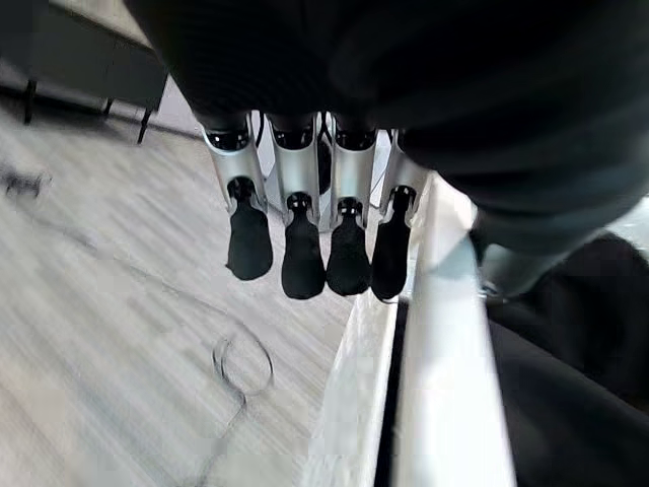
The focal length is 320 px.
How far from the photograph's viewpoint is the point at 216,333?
95.7cm

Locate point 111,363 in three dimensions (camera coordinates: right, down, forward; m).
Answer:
(-0.501, 0.232, 0.723)

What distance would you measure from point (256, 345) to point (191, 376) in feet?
0.769

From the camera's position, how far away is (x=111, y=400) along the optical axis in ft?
2.179

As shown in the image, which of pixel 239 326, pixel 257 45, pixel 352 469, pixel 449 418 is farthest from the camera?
pixel 239 326

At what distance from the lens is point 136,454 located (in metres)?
0.614

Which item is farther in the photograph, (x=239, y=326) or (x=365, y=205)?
(x=239, y=326)

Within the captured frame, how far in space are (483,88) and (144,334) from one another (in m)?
0.956

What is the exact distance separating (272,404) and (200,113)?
0.917 metres

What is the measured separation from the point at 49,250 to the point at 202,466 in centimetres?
71.0

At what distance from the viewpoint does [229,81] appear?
0.217 ft

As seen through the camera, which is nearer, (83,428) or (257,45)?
(257,45)

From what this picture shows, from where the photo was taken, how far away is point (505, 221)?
7.8 centimetres

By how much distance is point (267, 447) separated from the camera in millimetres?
775

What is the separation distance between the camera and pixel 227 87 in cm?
6.8

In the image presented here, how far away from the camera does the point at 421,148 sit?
6.7 cm

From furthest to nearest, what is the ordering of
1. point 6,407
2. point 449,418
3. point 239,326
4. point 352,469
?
point 239,326 → point 6,407 → point 352,469 → point 449,418

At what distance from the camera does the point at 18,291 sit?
2.398 ft

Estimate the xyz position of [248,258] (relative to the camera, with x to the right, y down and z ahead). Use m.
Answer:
(-0.031, -0.001, 0.121)

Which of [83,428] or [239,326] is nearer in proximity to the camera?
[83,428]

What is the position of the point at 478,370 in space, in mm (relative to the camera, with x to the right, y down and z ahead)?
(39, 29, 83)

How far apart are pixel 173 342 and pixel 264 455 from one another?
375mm

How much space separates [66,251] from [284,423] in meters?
0.777
